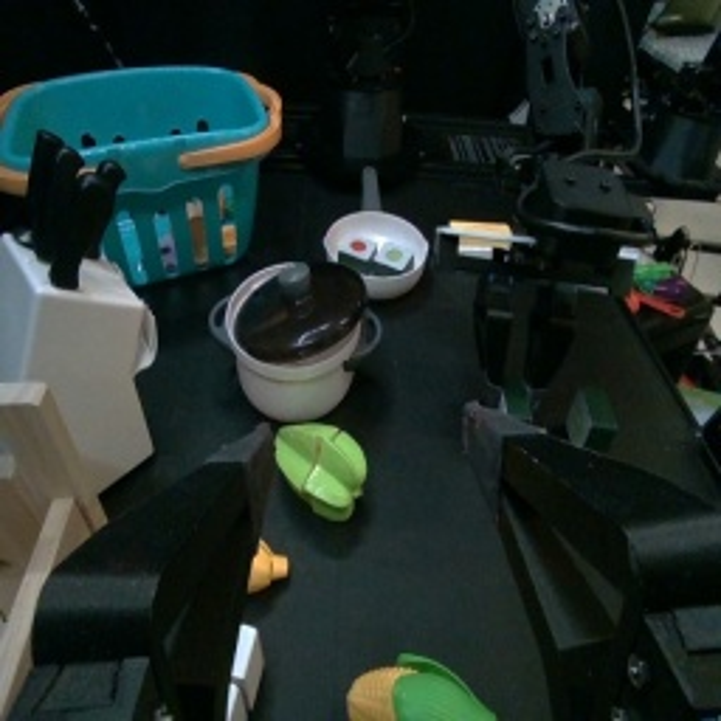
please estimate depth for the spot at 361,32
A: 38.4 cm
B: 59.2 cm
Answer:
B: 59.2 cm
Which lies at the greater depth: the spot at 63,209 or the spot at 370,145?
A: the spot at 370,145
B: the spot at 63,209
Answer:
A: the spot at 370,145
Between the spot at 390,235 and the spot at 15,404, how far is it?
A: 41.3 cm
B: 133.8 cm
C: 74.3 cm
D: 22.9 cm
Answer:
A: 41.3 cm
Distance from the spot at 370,145 to the spot at 63,209?
A: 77.3 cm
B: 26.9 cm
C: 15.9 cm
D: 45.6 cm
Answer:
D: 45.6 cm
Please tell me the depth of the spot at 336,457 as seen from the camera.
A: 10.8 cm
B: 6.2 cm
C: 18.7 cm
D: 32.4 cm
Answer:
D: 32.4 cm
Would you say the spot at 598,229 sits under 20 cm away from the camera?
A: Yes
B: No
Answer:
B: No
Would you say the spot at 390,235 lies more than 70 cm from where the camera is?
A: Yes
B: No
Answer:
B: No
